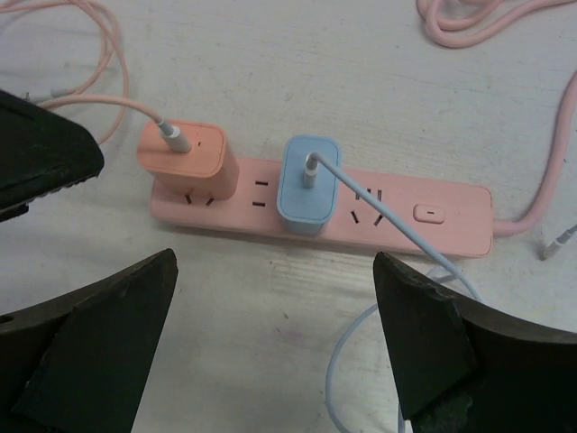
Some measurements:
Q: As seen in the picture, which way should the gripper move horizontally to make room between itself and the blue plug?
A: left
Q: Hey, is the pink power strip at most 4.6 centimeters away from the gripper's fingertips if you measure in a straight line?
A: no
